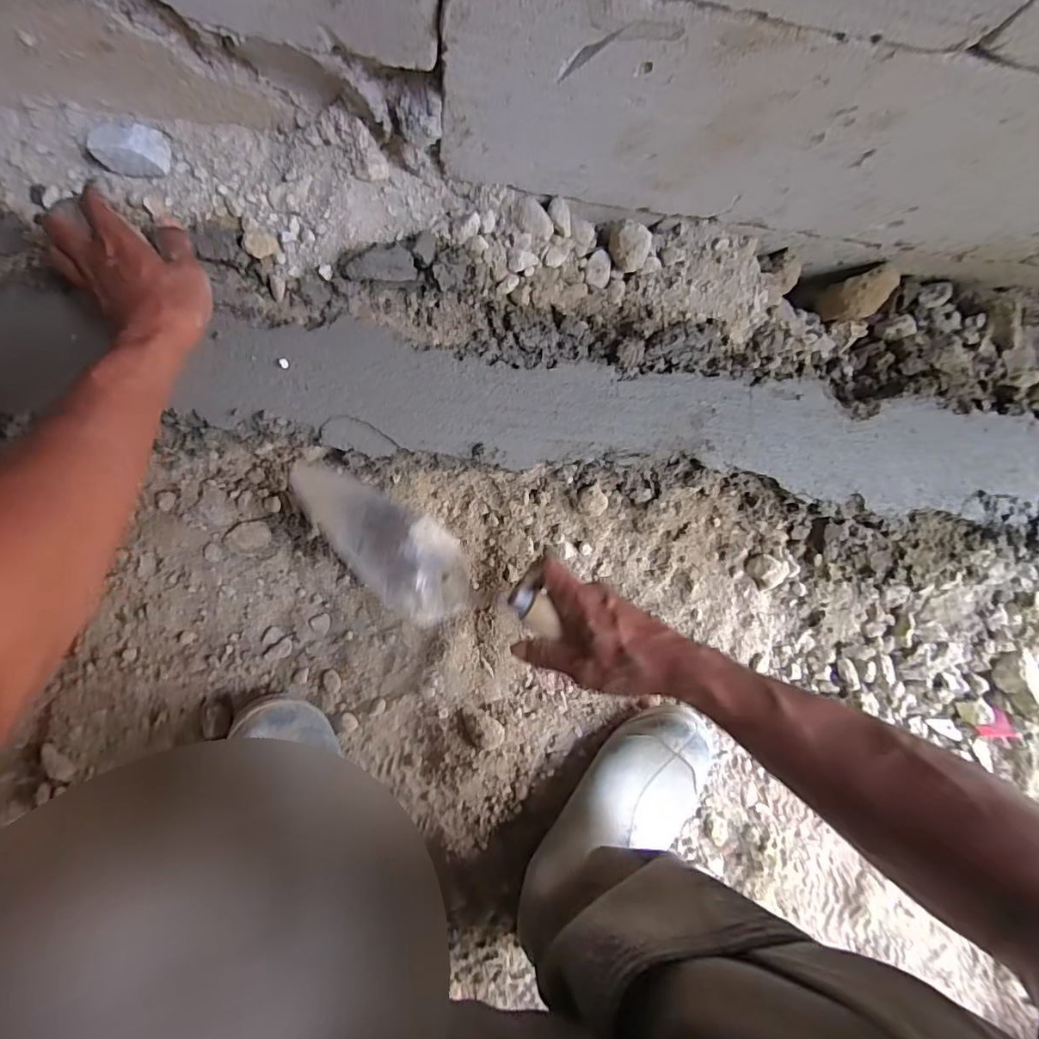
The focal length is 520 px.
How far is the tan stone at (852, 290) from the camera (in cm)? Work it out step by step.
Edge pixels: (814, 311), (900, 273)
Actual span ~ 10.4 cm
Apparent span = sqrt((900 - 814)**2 + (311 - 273)**2) = 94 px
Distance = focal length * actual span / apparent span = 520 * 10.4 / 94 = 57.5 cm
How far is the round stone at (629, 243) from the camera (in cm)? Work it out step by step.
Edge pixels: (629, 220), (629, 274)
Actual span ~ 5.3 cm
Apparent span = 274 - 220 = 54 px
Distance = focal length * actual span / apparent span = 520 * 5.3 / 54 = 51.0 cm
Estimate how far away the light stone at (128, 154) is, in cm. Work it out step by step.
Edge pixels: (84, 146), (172, 153)
Actual span ~ 7.0 cm
Apparent span = sqrt((172 - 84)**2 + (153 - 146)**2) = 88 px
Distance = focal length * actual span / apparent span = 520 * 7.0 / 88 = 41.4 cm
